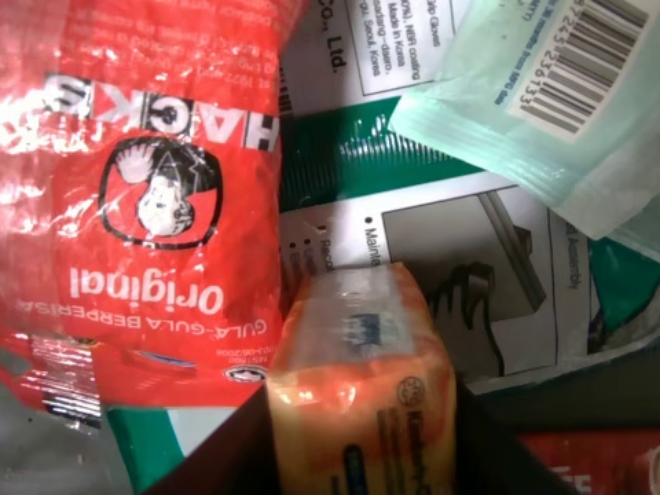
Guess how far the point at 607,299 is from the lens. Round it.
0.10 meters
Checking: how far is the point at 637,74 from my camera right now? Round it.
0.08 meters
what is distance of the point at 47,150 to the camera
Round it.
0.07 meters
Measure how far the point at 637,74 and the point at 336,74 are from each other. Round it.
0.06 meters
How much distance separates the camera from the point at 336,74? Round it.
0.09 meters
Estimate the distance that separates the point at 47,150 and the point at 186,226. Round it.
0.02 meters
